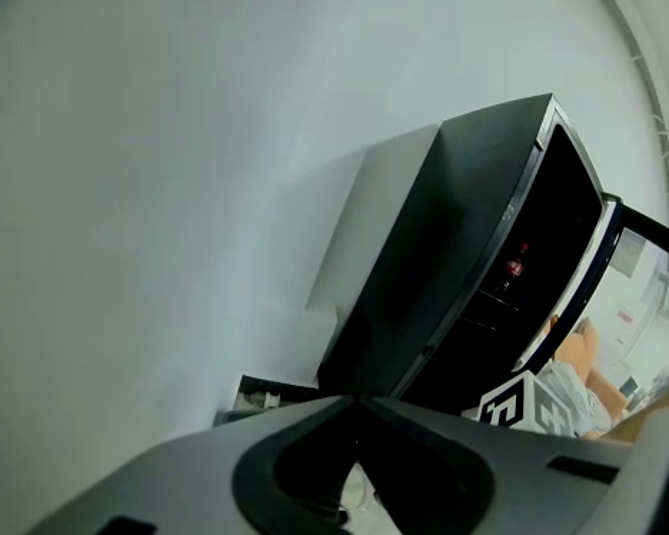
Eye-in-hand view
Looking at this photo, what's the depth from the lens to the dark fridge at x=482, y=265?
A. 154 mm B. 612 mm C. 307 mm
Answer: C.
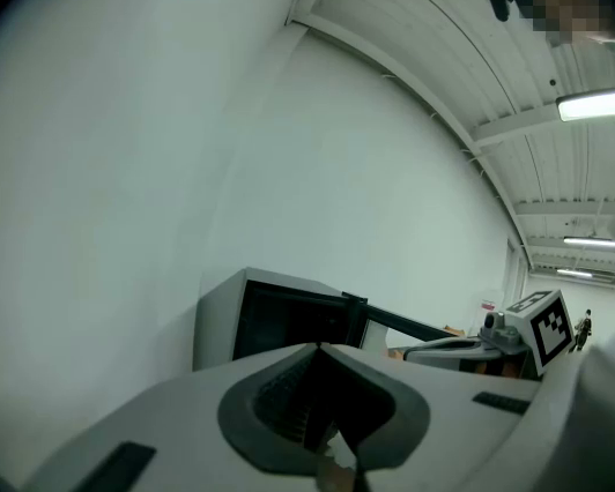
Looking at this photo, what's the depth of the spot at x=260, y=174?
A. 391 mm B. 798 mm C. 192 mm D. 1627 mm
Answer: B.
